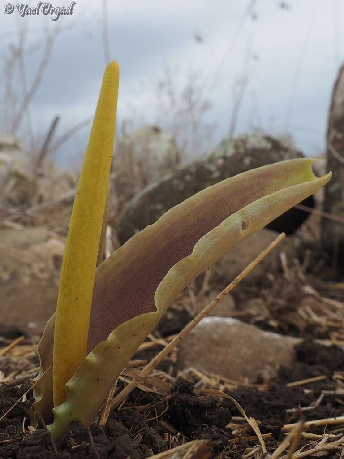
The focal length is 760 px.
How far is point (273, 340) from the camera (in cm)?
45.5
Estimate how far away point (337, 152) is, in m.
0.676
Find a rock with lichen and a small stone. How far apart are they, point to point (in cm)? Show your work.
Rock with lichen: pixel (208, 176), depth: about 65.7 cm
Small stone: pixel (234, 349), depth: about 44.5 cm
Offset across the image: about 11.6 cm
Depth offset = 65.7 - 44.5 = 21.2 cm
Distance = sqrt(offset across the image^2 + depth offset^2) = sqrt(11.6^2 + 21.2^2) = 24.2 cm
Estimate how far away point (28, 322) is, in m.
0.517
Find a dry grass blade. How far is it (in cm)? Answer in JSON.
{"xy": [194, 323], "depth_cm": 30.2}
